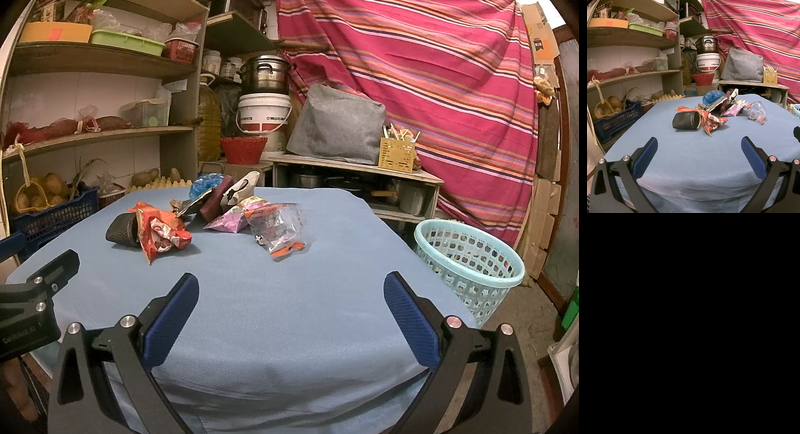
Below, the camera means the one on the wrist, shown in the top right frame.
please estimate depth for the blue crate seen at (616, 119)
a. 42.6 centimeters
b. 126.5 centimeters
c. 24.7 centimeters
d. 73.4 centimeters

a

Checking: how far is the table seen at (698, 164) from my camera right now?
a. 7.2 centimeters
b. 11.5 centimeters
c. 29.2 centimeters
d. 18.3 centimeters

d

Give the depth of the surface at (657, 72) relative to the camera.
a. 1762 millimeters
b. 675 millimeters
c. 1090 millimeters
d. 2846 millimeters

b

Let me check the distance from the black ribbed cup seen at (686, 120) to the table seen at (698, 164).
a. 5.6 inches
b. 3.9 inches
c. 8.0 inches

a

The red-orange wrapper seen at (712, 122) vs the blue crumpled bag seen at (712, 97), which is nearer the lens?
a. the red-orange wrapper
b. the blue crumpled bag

a

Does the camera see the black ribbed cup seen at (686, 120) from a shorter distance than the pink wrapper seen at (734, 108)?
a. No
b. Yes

b

